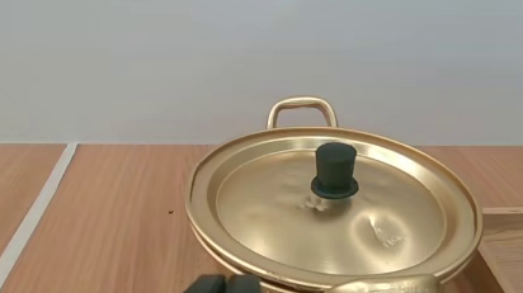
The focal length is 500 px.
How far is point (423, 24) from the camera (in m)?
0.44
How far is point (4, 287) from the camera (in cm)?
30.9
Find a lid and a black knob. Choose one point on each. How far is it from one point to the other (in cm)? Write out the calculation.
Lid: pixel (307, 207), depth ≈ 27.0 cm
Black knob: pixel (333, 182), depth ≈ 27.6 cm
Difference in the image plane ≈ 2.0 cm
Depth difference = 27.6 - 27.0 = 0.6 cm
Total distance = √(difference in the image plane² + depth difference²) = √(2.0² + 0.6²) = 2.1 cm
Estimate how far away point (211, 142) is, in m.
0.49
